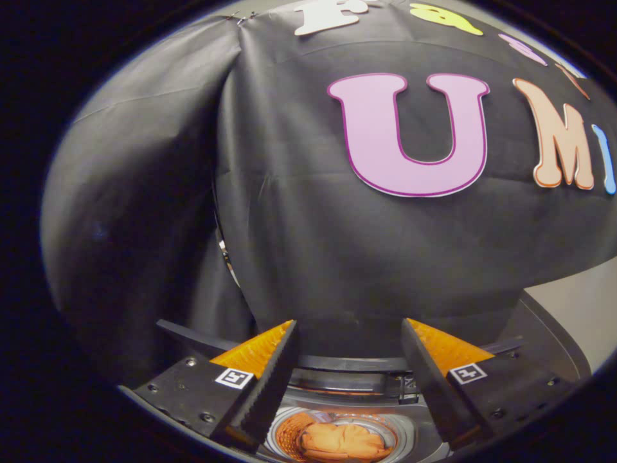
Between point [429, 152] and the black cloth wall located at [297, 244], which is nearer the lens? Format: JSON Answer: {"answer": "point [429, 152]"}
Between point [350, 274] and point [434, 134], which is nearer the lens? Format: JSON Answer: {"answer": "point [434, 134]"}
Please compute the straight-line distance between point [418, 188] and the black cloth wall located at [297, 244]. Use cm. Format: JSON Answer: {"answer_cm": 22}
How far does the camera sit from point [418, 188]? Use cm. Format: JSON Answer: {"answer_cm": 28}
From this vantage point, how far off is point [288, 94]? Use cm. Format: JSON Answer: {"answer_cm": 29}
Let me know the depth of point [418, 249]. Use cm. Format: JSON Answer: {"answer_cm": 30}
